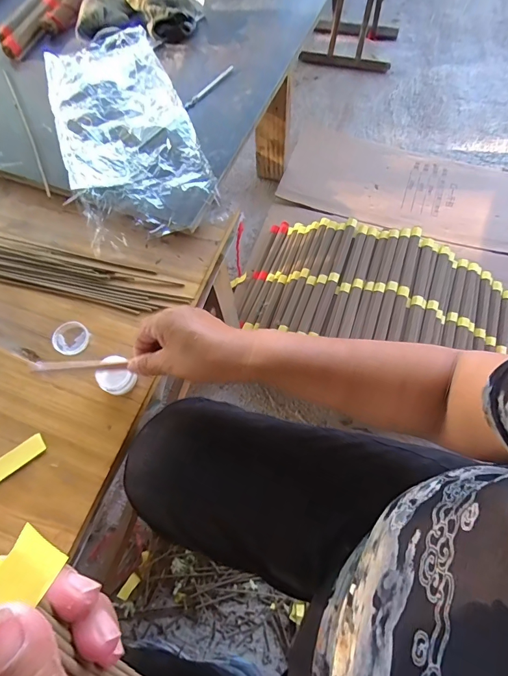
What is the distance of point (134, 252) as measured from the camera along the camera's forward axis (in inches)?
18.16

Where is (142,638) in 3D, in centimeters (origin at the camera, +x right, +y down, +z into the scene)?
(-19.7, 53.1, 65.8)

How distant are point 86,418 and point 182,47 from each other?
60.0 centimetres

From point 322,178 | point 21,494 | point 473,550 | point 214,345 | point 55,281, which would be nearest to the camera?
point 473,550

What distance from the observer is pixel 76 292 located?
44.0 cm

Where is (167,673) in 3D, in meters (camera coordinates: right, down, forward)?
(-0.121, 0.469, 0.521)

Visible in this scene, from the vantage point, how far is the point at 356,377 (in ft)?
1.013

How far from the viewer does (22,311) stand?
17.08 inches

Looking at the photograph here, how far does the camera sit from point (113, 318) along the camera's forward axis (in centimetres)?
42.8

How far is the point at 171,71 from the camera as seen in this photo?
563 millimetres

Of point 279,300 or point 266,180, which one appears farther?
point 266,180

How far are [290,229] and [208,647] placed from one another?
88.2 cm

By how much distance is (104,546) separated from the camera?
720mm

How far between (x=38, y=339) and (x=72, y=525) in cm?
20.1

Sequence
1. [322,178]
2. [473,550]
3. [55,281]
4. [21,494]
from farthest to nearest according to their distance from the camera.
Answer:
[322,178] → [55,281] → [21,494] → [473,550]

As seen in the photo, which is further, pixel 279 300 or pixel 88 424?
pixel 279 300

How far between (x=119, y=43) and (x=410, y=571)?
0.736 m

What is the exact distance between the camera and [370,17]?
1.286 meters

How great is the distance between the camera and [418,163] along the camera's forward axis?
1062 millimetres

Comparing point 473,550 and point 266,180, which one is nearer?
point 473,550

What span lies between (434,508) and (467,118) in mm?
1331

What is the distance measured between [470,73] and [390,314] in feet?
3.534

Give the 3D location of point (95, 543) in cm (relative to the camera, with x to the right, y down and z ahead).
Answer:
(-30.7, 39.7, 72.0)
